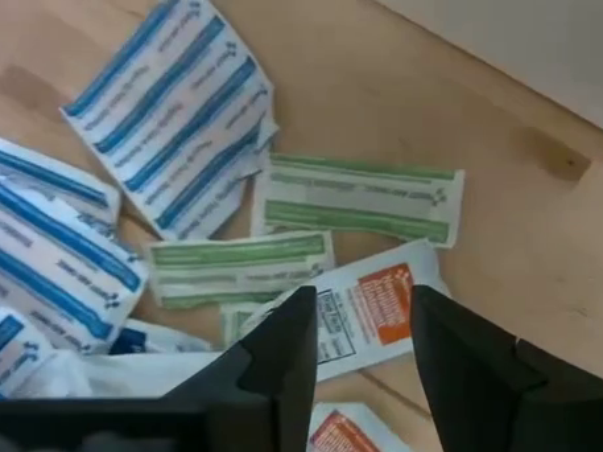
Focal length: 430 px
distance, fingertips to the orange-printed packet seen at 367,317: 0.02 m
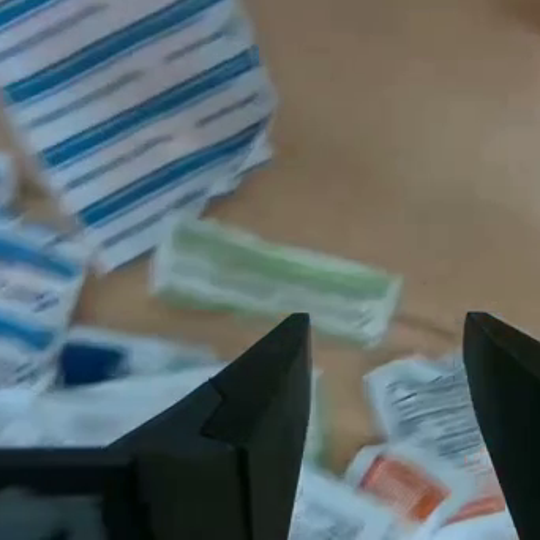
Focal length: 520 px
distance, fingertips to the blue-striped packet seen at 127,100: 0.09 m
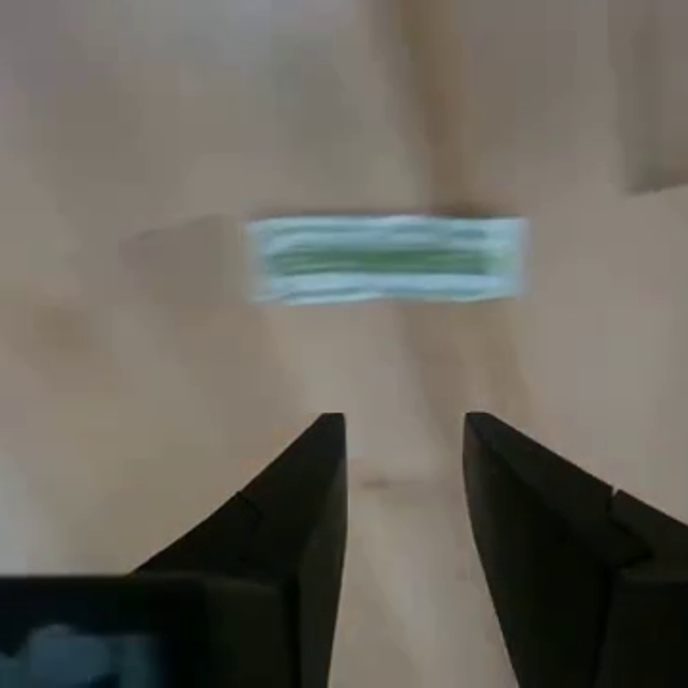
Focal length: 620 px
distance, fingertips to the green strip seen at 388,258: 0.06 m
